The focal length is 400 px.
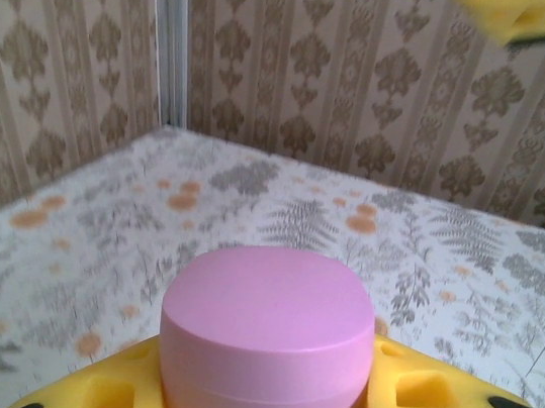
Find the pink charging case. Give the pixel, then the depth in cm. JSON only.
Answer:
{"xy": [268, 345], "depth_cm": 5.7}

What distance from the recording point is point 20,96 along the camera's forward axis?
484mm

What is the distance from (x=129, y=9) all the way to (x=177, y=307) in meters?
0.68

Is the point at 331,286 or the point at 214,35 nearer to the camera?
the point at 331,286

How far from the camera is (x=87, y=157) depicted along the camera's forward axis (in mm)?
622

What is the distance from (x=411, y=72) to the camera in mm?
601

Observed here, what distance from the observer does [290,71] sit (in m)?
0.67

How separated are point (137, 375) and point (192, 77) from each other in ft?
2.43

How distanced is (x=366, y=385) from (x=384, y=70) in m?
0.62

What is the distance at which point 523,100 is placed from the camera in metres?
0.56

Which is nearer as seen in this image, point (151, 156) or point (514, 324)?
point (514, 324)

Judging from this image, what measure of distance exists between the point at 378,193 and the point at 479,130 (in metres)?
0.18

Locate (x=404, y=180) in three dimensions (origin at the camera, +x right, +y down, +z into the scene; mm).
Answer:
(225, -40, 681)

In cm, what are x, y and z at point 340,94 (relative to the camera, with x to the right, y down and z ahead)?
(11.1, -18.0, 65.6)

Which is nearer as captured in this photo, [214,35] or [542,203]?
[542,203]

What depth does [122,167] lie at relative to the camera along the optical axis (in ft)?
1.91

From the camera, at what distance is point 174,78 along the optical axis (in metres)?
0.74

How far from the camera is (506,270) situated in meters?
0.48
